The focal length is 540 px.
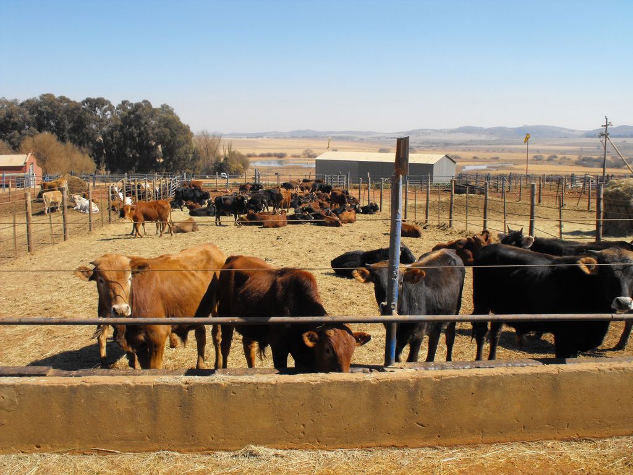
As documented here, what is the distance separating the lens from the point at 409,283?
534cm

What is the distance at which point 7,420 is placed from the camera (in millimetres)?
3955

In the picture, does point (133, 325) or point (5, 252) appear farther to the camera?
point (5, 252)

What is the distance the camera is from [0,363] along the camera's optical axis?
251 inches

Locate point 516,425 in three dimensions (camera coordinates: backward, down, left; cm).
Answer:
(-416, 145, -155)

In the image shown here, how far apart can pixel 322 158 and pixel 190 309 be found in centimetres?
6066

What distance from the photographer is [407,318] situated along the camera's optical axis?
410 centimetres

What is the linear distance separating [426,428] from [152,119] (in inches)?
2398

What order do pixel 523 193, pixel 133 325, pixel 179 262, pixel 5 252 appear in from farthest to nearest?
pixel 523 193 → pixel 5 252 → pixel 179 262 → pixel 133 325

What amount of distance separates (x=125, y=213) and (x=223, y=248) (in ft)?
16.7

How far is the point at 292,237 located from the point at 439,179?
4108 cm

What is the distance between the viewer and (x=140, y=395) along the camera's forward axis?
398 centimetres

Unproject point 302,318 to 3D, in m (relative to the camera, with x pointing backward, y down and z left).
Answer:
(-4.07, 0.62, 0.11)

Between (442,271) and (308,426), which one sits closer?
(308,426)

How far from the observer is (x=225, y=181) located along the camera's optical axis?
4753 centimetres

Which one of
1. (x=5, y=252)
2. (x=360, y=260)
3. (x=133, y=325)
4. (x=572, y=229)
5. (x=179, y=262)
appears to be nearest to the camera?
(x=133, y=325)

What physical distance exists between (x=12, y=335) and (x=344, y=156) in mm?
60423

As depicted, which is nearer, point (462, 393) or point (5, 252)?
point (462, 393)

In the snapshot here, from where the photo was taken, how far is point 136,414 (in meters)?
3.98

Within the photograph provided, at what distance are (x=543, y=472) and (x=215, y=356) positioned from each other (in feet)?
13.2

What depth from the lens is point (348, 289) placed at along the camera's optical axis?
9883 millimetres

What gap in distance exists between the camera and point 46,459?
12.8 ft

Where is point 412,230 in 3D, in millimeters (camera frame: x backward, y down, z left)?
(-16031, -212, -2849)
